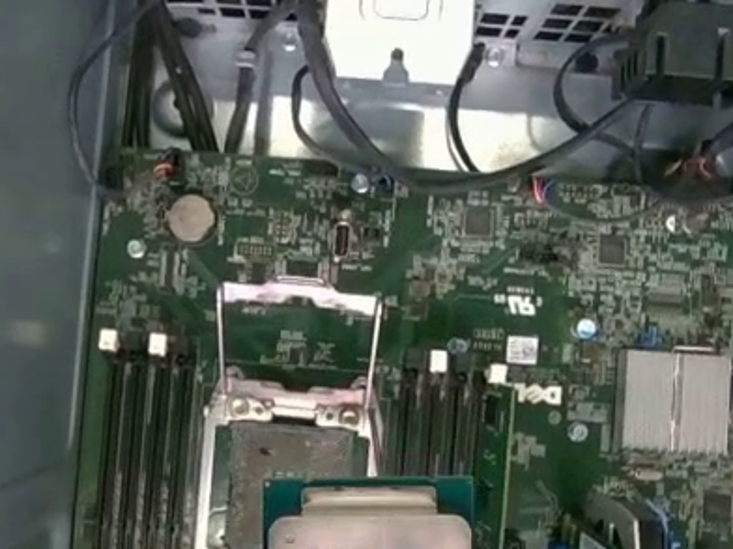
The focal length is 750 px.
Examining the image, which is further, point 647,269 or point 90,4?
point 647,269

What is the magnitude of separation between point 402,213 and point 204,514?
0.502 feet

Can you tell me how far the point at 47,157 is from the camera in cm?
26.0

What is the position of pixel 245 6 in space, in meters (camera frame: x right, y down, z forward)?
(-0.052, -0.115, 0.319)

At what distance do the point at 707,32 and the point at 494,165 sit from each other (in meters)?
0.106

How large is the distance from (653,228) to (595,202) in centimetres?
2.7

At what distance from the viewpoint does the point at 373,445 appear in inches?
12.14

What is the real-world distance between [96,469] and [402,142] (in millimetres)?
196

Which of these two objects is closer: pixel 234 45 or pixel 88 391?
pixel 88 391

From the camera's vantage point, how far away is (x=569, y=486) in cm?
31.5

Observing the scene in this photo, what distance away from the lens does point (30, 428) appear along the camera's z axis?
26.3 cm

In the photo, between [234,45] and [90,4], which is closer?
[90,4]

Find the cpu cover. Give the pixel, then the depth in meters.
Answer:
(300, 337), 0.316 meters

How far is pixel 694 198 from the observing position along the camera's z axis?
1.054 feet

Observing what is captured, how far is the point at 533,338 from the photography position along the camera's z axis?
1.046ft

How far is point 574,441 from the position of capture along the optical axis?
316mm

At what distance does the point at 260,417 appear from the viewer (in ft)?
1.013

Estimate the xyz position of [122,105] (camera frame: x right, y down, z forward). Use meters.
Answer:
(-0.112, -0.077, 0.336)
